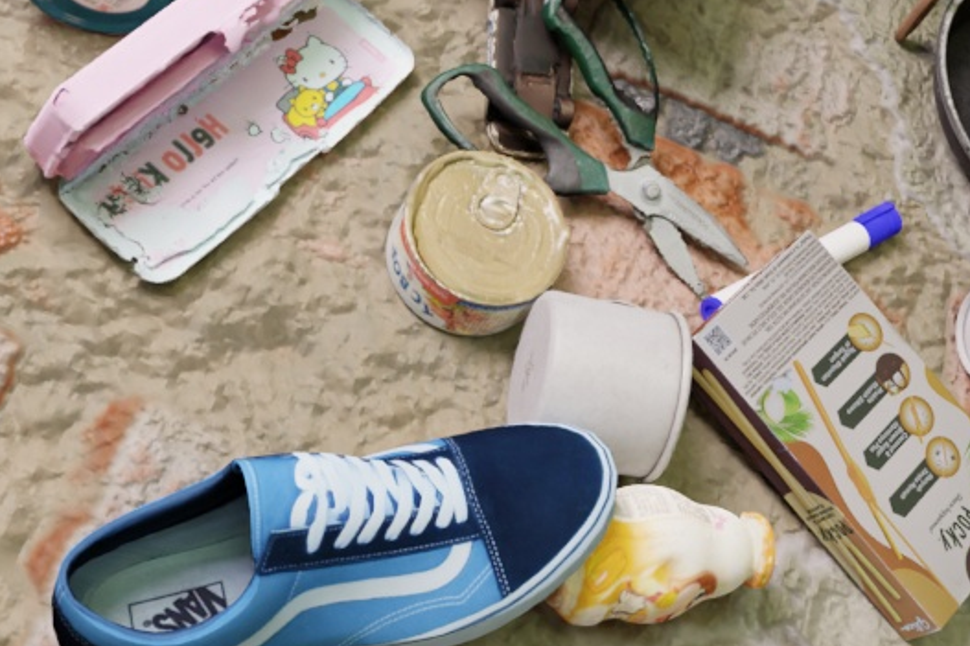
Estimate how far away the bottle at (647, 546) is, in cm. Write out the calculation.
Edges: (565, 580), (774, 569)
True size ≈ 9.7 cm
Apparent size = √((774 − 565)² + (580 − 569)²) = 209 px
Focal length ≈ 1690 px
Distance from the camera = focal length × true size ÷ apparent size = 1690 × 9.7 ÷ 209 = 78.4 cm
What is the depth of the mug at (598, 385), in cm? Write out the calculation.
Edges: (510, 368), (687, 407)
True size ≈ 8.8 cm
Apparent size = √((687 − 510)² + (407 − 368)²) = 181 px
Distance from the camera = focal length × true size ÷ apparent size = 1690 × 8.8 ÷ 181 = 82.2 cm
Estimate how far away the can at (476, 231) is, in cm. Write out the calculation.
Edges: (476, 149), (476, 336)
True size ≈ 9.4 cm
Apparent size = 336 − 149 = 187 px
Distance from the camera = focal length × true size ÷ apparent size = 1690 × 9.4 ÷ 187 = 85.0 cm
